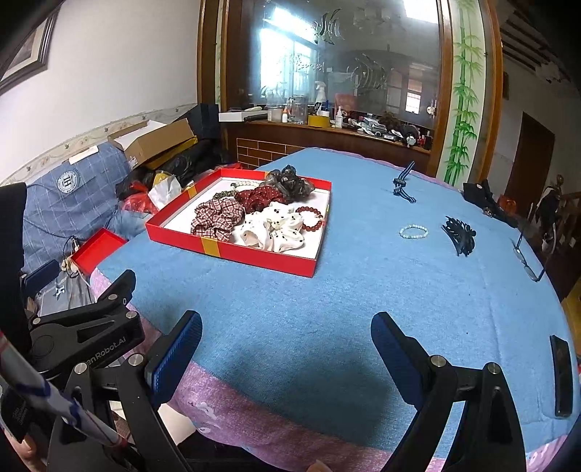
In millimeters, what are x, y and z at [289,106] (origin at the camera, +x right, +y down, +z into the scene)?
(17, -718, 942)

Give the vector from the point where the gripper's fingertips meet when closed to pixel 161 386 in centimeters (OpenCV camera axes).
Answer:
(-4.7, 1.3, -6.8)

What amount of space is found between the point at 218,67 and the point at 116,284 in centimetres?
166.6

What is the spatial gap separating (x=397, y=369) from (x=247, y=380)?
0.451 feet

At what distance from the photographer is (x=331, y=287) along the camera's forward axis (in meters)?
0.261

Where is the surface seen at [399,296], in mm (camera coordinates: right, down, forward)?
(143, 57, 251)

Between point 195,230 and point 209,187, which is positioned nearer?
point 195,230

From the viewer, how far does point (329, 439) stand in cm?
12.6

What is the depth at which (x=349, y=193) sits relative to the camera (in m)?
0.494

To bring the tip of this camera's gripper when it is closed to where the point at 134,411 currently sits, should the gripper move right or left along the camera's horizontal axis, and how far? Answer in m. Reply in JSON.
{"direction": "left", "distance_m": 0.046}

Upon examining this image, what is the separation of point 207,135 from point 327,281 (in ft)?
4.376

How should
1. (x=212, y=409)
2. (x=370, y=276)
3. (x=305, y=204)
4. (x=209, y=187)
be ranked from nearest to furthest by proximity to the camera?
(x=212, y=409), (x=370, y=276), (x=305, y=204), (x=209, y=187)

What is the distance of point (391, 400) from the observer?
149 millimetres

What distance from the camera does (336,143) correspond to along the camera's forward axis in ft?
3.039

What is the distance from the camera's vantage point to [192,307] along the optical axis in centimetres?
22.7

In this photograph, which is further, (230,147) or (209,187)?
(230,147)

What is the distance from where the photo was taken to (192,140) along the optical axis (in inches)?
41.13

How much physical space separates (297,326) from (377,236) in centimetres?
22.3

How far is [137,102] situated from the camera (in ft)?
3.323

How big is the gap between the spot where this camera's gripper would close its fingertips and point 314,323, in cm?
10.3

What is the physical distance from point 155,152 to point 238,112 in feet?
1.694

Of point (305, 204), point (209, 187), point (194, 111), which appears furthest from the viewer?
point (194, 111)

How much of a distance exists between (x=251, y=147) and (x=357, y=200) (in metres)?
0.964

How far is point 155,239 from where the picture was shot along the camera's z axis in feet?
1.016

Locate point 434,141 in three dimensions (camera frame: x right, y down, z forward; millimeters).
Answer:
(639, -475, 720)

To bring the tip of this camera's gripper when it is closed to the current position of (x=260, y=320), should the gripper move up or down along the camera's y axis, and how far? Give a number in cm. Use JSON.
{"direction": "down", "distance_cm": 3.5}

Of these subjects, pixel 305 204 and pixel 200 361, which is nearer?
pixel 200 361
